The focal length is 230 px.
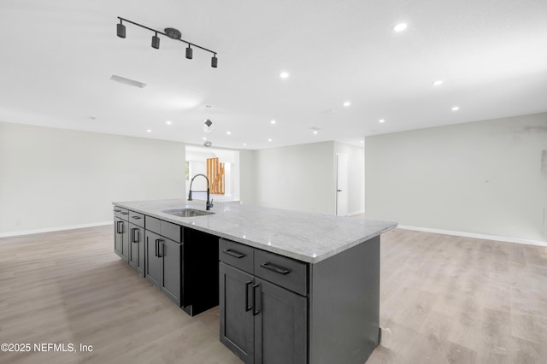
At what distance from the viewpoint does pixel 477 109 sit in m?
4.20

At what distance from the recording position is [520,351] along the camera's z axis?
172 cm

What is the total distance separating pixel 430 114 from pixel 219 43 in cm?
426

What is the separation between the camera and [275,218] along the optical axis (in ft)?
7.22

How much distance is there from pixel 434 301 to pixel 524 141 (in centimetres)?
440

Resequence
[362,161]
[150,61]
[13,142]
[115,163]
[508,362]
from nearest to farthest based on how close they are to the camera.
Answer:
[508,362] < [150,61] < [13,142] < [115,163] < [362,161]

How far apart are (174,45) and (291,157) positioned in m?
6.87

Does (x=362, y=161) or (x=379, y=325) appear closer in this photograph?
(x=379, y=325)

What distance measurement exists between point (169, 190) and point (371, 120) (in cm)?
647

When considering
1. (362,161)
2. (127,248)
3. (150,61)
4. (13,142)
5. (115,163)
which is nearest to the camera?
(150,61)

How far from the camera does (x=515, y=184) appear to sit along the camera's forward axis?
4656 mm

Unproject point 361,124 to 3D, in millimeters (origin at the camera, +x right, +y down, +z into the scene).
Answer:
(2008, -1310, 5273)

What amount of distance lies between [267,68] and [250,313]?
243 centimetres

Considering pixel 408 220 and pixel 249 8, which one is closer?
pixel 249 8

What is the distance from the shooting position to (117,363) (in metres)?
1.58

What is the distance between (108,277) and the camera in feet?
9.71

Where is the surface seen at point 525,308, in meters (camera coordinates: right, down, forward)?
(2.49, 1.25, 2.30)

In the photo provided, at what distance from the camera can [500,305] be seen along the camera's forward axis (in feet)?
7.70

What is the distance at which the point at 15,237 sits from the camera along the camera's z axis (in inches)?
198

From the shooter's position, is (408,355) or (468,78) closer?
(408,355)

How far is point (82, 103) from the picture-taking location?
12.7 ft

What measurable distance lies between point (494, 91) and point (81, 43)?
5.05 meters

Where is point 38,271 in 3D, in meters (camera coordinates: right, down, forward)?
(-3.19, 1.21, 3.15)
